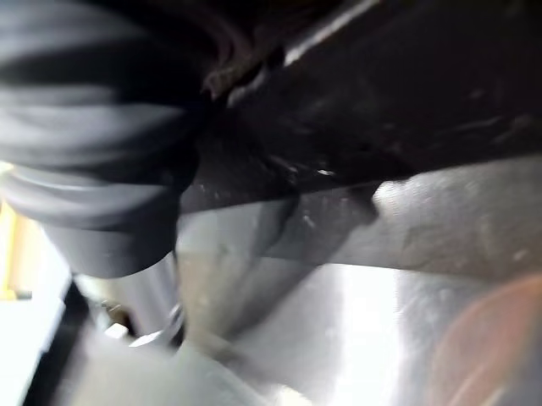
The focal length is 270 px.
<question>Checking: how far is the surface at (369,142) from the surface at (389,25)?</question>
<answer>0.030 metres.</answer>
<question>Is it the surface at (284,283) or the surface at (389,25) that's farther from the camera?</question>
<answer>The surface at (284,283).</answer>
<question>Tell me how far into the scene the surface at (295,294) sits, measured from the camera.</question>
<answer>0.105 metres.</answer>
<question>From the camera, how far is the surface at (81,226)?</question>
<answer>0.056 metres.</answer>
